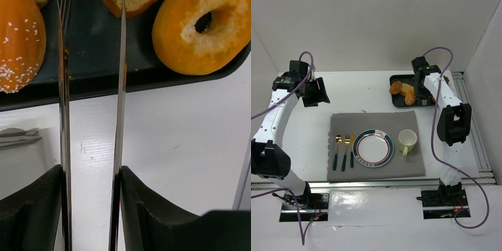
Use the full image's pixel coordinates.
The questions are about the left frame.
The sesame bun at pixel (6, 42) on the left side of the tool? Answer yes or no. Yes.
how far forward along the gripper's pointing direction is the sesame bun at pixel (6, 42) relative to the finger tips
(in cm) ~7.1 cm.
